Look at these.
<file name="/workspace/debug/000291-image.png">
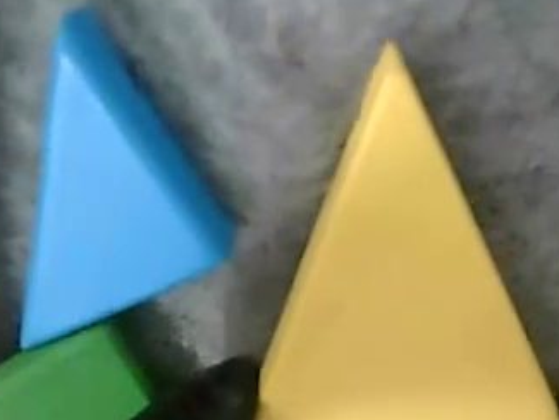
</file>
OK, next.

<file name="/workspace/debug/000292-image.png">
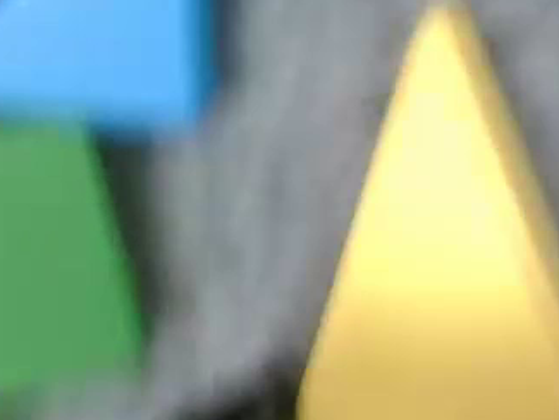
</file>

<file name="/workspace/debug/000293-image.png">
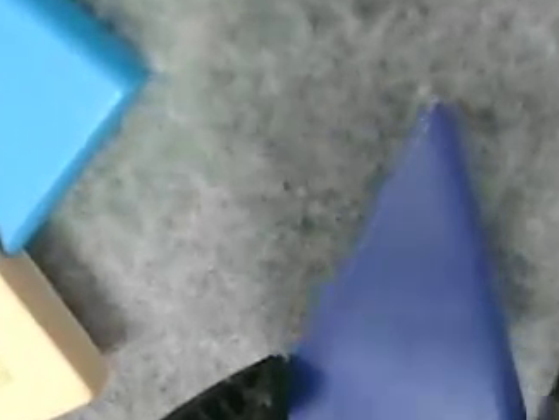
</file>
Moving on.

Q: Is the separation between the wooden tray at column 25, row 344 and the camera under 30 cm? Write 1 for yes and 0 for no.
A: 1
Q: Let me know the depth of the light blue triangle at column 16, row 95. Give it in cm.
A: 10.0 cm from the camera.
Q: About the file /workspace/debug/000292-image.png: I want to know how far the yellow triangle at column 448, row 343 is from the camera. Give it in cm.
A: It's roughly 10.3 cm from the lens.
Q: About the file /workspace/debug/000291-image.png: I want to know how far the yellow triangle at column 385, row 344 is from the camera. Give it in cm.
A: About 10.6 cm from the camera.
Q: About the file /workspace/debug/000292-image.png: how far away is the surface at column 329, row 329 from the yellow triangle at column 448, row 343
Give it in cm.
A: Around 1.6 cm.
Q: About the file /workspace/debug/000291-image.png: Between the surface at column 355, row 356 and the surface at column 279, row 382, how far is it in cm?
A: I'd say 1.2 cm.
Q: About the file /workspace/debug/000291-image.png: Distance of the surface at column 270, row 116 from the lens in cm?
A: 9.5 cm.
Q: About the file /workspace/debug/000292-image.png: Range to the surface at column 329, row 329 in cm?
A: Roughly 10.6 cm from the viewpoint.
